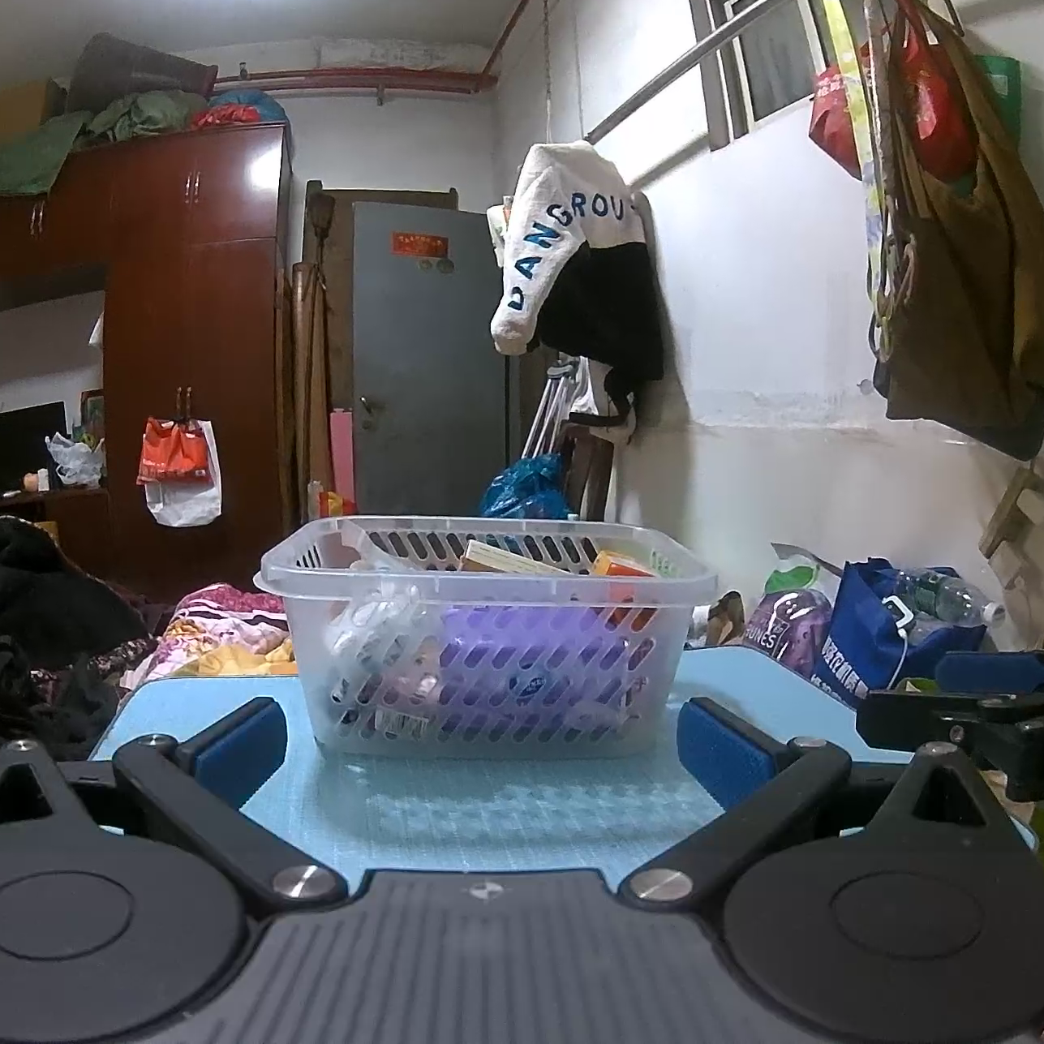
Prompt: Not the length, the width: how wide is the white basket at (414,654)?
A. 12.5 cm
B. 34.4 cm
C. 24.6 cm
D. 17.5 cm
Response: C

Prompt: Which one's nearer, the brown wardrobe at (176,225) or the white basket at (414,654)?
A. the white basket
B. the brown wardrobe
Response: A

